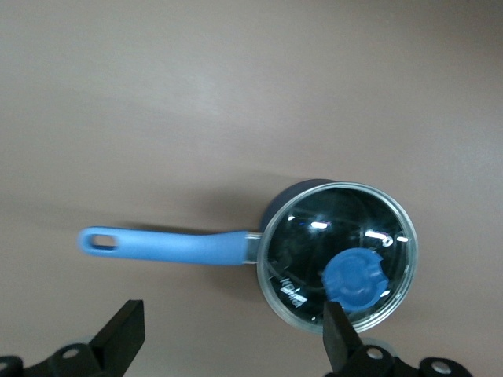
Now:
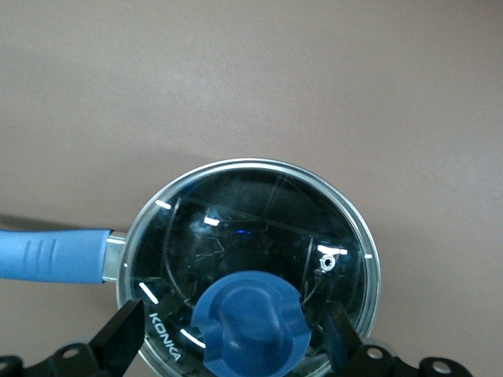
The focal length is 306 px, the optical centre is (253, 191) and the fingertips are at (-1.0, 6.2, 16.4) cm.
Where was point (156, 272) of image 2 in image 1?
[276, 256]
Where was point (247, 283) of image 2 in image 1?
[350, 255]
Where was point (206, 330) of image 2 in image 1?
[329, 282]
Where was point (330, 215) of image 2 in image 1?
[380, 213]
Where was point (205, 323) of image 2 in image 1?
[329, 279]
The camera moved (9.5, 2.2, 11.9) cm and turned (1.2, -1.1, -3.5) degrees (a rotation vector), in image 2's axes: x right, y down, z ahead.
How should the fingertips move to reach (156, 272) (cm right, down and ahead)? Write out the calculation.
Same point in image 1: (276, 256)
Lens distortion: small
Corrected for the turn = (276, 256) rotated by (-1.2, 1.1, 3.5) degrees = (278, 264)
Parallax in x = 278 - 156 = 122 px
Pixels from centre = 278 - 253 = 25 px
Depth = (focal length * move right - pixels from centre * move ahead) / parallax = (306 * 9.5 - 25 * 11.9) / 122 = (2907 - 297.5) / 122 = 2609.5 / 122 = 21.4 cm
Right of the camera = (x - centre x) * depth / focal length = (156 - 253) * 21.4 / 306 = -6.8 cm
Down from the camera = (y - centre y) * depth / focal length = (272 - 191) * 21.4 / 306 = 5.7 cm
Offset = (right, down, depth) - fingertips = (-6.8, 5.7, 21.4) - (-1.0, 6.2, 16.4) = (-5.8, -0.5, 5.0) cm
Is that point where the fingertips would close? no
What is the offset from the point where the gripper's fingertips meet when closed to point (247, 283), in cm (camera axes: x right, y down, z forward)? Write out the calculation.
Same point in image 1: (350, 255)
Lens distortion: small
Corrected for the turn = (350, 255) rotated by (-1.2, 1.1, 3.5) degrees = (353, 268)
Parallax in x = 353 - 247 = 106 px
Pixels from centre = 353 - 253 = 100 px
Depth = (focal length * move right - pixels from centre * move ahead) / parallax = (306 * 9.5 - 100 * 11.9) / 106 = (2907 - 1190) / 106 = 1717 / 106 = 16.2 cm
Right of the camera = (x - centre x) * depth / focal length = (247 - 253) * 16.2 / 306 = -0.3 cm
Down from the camera = (y - centre y) * depth / focal length = (283 - 191) * 16.2 / 306 = 4.9 cm
Offset = (right, down, depth) - fingertips = (-0.3, 4.9, 16.2) - (-1.0, 6.2, 16.4) = (0.7, -1.3, -0.2) cm
Is that point where the fingertips would close? maybe
